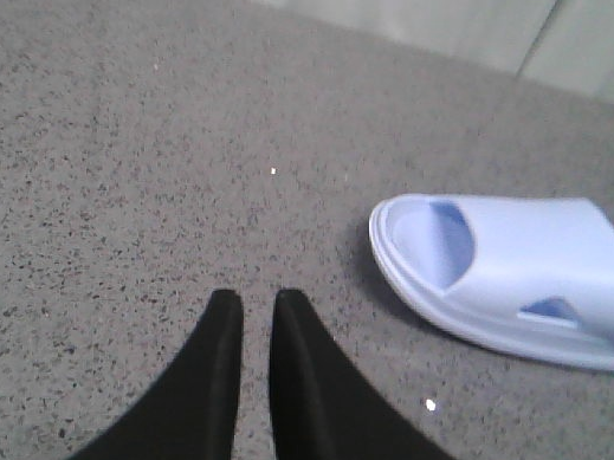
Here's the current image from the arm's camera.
Question: How much does the wrist need to advance for the fingertips to be even with the slipper seen at x=532, y=278 in m?
Answer: 0.149m.

Question: Is the slipper seen at x=532, y=278 leftward or rightward of the gripper?
Answer: Right.

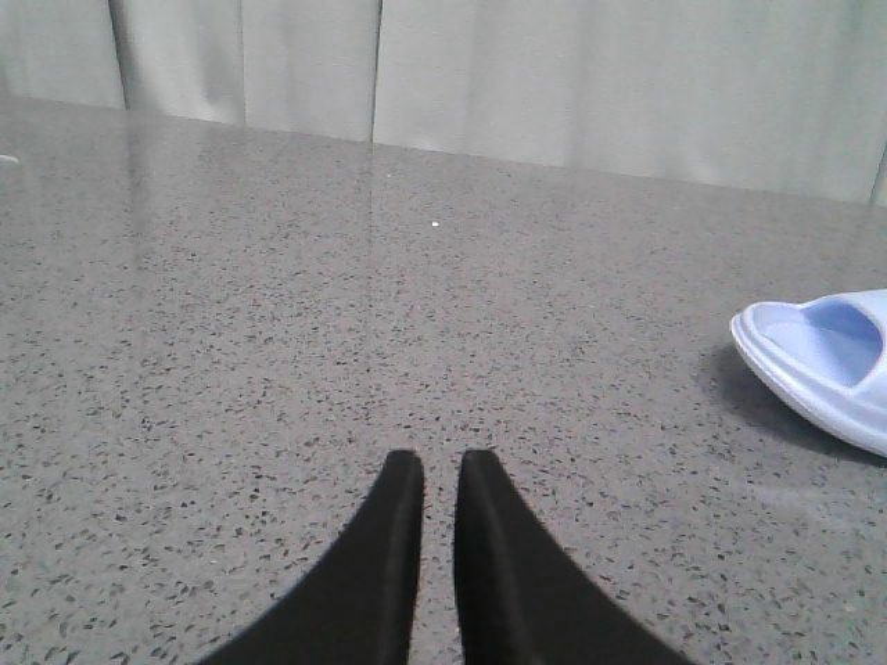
Question: How much does the wrist need to advance for the fingertips to be even with the slipper seen at x=818, y=353 in m?
Answer: 0.170m.

Question: Is the slipper seen at x=818, y=353 leftward or rightward of the gripper?
Answer: Right.

